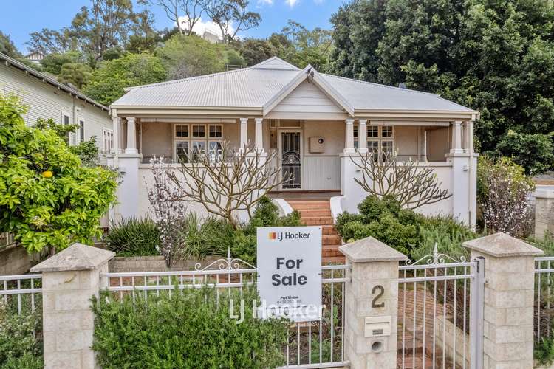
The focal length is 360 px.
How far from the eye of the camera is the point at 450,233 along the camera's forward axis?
8883mm

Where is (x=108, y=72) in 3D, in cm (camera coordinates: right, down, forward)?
(-1398, -927, 2944)

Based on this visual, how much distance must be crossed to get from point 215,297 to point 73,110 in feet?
54.3

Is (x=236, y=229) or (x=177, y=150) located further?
(x=177, y=150)

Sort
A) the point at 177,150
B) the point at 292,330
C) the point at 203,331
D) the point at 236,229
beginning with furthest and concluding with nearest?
the point at 177,150, the point at 236,229, the point at 292,330, the point at 203,331

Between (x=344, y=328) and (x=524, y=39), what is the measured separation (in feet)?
58.6

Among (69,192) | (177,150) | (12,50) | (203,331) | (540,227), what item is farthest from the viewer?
(12,50)

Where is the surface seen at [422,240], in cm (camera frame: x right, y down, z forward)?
(332, 129, 813)

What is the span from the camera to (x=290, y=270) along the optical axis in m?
3.78

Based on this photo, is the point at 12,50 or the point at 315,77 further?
the point at 12,50

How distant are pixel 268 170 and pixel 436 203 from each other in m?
5.51

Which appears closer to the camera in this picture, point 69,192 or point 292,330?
point 292,330

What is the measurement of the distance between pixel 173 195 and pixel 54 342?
195 inches

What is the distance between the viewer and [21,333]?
3662mm

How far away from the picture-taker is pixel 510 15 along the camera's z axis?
1639cm

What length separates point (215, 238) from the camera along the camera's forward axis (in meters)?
7.99

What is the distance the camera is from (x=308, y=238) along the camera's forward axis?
12.4 feet

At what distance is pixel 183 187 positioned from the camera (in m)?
9.90

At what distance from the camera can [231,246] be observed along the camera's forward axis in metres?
7.61

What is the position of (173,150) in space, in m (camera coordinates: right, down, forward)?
(-3.62, -1.20, 12.39)

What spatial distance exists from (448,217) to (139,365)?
9.27m

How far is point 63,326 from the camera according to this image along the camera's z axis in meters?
3.39

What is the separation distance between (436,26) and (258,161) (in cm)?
1395
